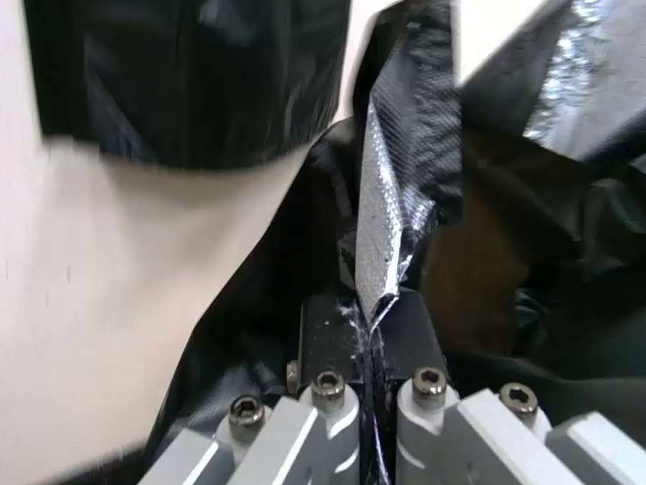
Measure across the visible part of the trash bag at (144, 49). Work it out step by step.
Real size ≈ 28.4 cm
Edge pixels: (31, 49), (343, 49)
Apparent size = 343 - 31 = 312 px
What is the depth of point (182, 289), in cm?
53.8
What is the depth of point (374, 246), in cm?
13.2
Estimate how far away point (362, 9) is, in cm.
48.6
